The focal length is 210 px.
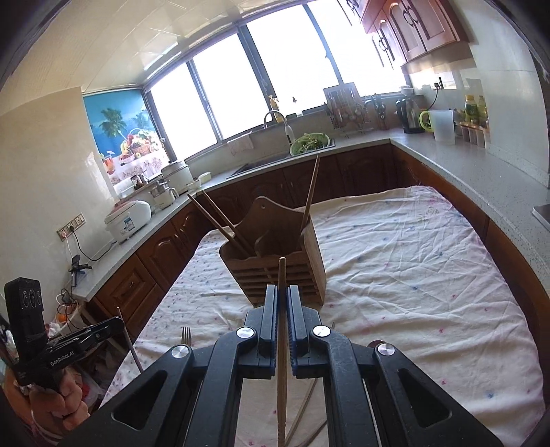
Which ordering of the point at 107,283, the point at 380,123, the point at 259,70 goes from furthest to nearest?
1. the point at 259,70
2. the point at 380,123
3. the point at 107,283

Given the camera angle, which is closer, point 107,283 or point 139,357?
point 139,357

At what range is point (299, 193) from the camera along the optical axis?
136.4cm

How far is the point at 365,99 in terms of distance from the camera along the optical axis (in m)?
1.251

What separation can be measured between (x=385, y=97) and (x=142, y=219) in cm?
199.0

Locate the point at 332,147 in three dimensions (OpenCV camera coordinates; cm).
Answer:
(32.7, -54.3, 119.7)

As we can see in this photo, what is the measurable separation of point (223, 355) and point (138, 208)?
4.780ft

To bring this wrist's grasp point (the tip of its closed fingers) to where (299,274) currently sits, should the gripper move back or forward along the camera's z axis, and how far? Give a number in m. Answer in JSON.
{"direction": "forward", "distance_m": 0.188}

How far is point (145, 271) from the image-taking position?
3.340 ft

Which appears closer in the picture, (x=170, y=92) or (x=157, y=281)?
(x=157, y=281)

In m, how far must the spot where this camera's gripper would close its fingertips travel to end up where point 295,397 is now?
0.196

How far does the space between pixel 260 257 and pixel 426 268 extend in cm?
29.0

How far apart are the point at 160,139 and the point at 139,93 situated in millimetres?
689

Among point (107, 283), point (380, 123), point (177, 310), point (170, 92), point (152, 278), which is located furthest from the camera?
point (170, 92)

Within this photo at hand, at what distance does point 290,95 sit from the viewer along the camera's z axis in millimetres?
1611

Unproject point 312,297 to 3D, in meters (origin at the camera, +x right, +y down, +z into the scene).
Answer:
(0.056, 0.102, 0.339)

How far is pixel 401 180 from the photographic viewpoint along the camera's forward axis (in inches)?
40.81

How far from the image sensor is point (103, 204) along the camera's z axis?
1214 millimetres

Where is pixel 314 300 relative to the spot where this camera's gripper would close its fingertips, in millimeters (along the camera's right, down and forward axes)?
(57, 72, 214)

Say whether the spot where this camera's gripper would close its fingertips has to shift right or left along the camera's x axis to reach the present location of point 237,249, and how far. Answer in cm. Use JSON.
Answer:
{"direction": "left", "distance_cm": 7.5}

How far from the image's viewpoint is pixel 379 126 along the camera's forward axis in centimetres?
131.2

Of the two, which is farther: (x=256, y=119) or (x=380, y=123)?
(x=256, y=119)

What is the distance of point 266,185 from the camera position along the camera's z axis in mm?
1381

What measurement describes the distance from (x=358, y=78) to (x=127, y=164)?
2.276 meters

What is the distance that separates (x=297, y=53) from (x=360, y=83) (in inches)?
24.78

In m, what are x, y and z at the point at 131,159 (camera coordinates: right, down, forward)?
(-1.461, -0.759, 1.615)

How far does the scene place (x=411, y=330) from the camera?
0.764 feet
